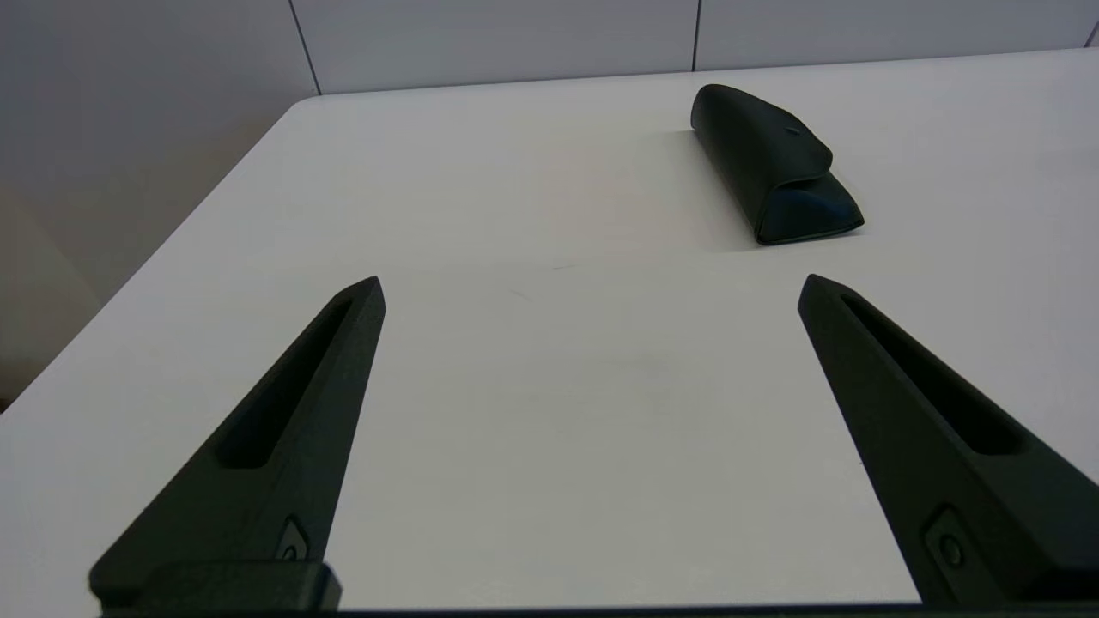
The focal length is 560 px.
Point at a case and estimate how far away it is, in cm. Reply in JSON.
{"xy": [773, 163], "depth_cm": 33.2}
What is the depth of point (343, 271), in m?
0.347
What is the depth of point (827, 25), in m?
0.560
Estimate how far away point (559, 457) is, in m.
0.234
